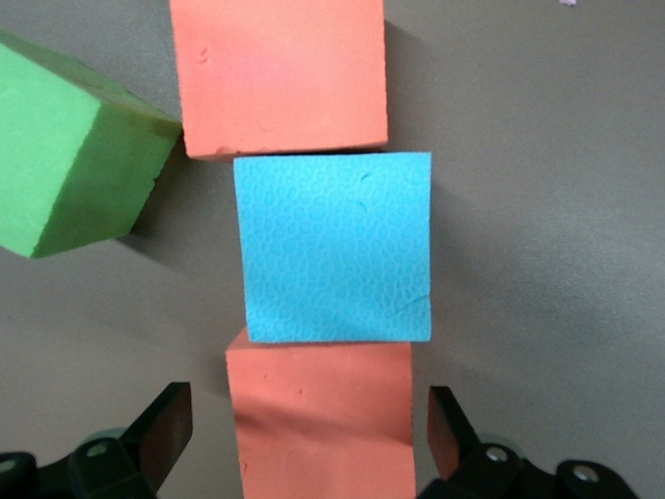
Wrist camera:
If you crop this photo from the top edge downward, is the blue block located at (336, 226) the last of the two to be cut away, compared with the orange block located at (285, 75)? Yes
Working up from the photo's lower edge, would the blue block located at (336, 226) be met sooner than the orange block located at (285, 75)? Yes
